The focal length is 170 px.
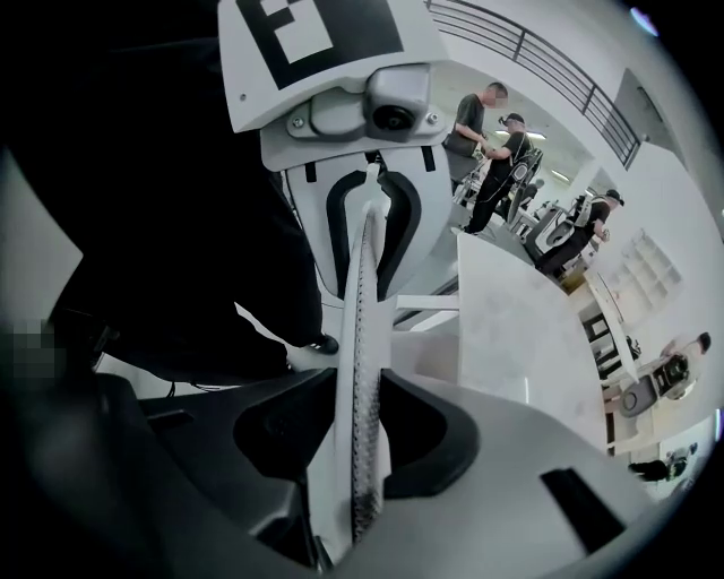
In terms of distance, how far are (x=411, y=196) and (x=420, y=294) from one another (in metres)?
1.268

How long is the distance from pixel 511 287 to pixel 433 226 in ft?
1.410

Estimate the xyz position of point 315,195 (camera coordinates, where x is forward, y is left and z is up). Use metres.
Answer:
(0.097, 0.028, 0.057)

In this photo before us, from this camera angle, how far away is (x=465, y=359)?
22.1 centimetres

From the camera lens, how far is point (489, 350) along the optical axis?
23.7 centimetres

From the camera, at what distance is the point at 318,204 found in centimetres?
10.0

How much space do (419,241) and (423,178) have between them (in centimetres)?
4.1

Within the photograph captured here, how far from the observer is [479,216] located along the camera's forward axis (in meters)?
1.780

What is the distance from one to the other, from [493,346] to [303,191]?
34.3cm

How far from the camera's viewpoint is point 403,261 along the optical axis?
0.386 ft

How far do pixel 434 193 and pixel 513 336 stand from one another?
0.339m

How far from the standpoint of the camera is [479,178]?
1.621m

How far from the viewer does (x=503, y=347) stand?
0.243 m

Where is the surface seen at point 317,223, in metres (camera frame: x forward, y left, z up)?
(0.105, 0.028, 0.041)

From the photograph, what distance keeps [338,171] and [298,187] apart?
1.07 inches

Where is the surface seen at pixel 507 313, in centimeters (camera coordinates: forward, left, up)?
(29.8, -31.2, -5.8)

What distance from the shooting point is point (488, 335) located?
255 millimetres

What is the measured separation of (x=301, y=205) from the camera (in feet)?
0.328
